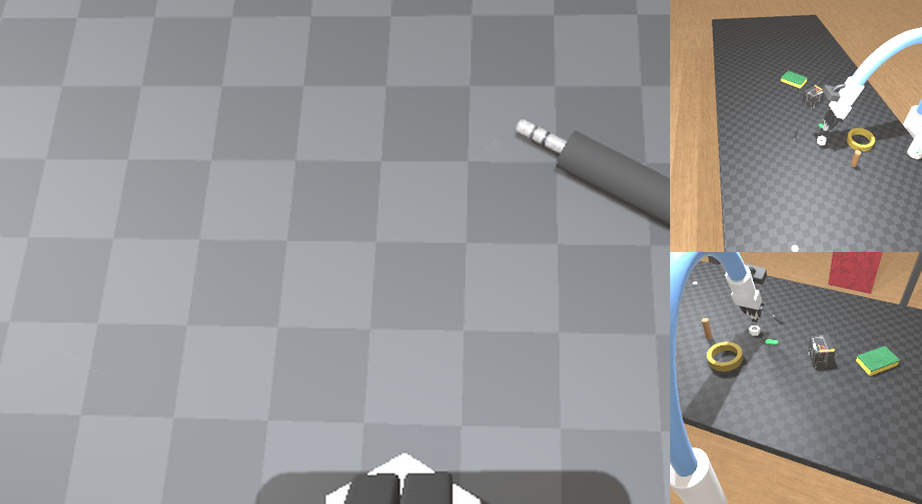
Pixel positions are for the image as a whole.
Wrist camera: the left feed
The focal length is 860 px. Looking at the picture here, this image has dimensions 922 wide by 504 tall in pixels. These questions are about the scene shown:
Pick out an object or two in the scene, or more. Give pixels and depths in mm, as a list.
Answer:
- plug (623, 178): 204 mm

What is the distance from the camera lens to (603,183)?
0.679ft

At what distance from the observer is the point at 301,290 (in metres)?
0.218

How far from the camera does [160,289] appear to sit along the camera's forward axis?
224 mm

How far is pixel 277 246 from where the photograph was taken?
0.733 ft

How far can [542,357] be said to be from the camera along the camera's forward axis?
0.201 metres

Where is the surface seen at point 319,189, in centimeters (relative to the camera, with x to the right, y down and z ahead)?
(-0.4, -1.6, 22.7)

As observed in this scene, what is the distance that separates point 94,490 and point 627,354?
0.422 feet

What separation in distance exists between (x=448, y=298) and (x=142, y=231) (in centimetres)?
8.2

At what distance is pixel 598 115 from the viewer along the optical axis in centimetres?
22.2

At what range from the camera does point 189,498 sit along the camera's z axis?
204mm

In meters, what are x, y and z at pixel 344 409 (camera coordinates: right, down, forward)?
(0.002, 0.037, 0.205)

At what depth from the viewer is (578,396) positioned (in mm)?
197
